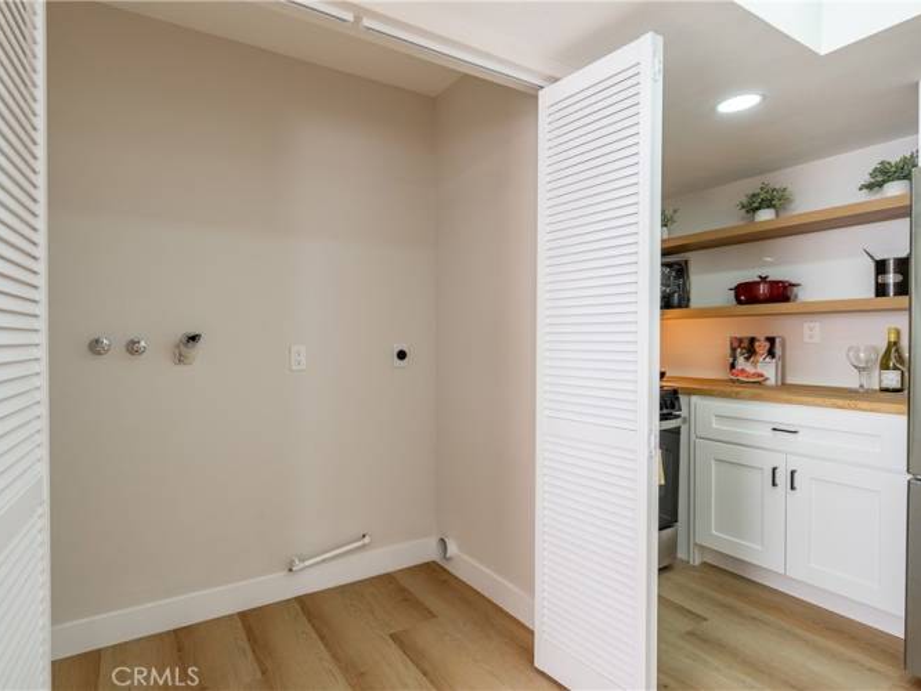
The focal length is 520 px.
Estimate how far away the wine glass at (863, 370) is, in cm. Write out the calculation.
Edge pixels: (862, 345), (862, 390)
Real size: about 22.2 cm
Size in pixels = 390 - 345 = 45 px
Distance from the camera = focal length * real size / size in pixels = 520 * 22.2 / 45 = 256.5 cm
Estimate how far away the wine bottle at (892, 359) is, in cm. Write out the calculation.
Edge pixels: (892, 326), (892, 391)
Real size: about 30.2 cm
Size in pixels = 391 - 326 = 65 px
Distance from the camera = focal length * real size / size in pixels = 520 * 30.2 / 65 = 241.6 cm
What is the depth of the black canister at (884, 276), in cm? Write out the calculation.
Edge pixels: (865, 249), (907, 295)
Real size: about 28.9 cm
Size in pixels = sqrt((907 - 865)^2 + (295 - 249)^2) = 62 px
Distance from the camera = focal length * real size / size in pixels = 520 * 28.9 / 62 = 242.4 cm
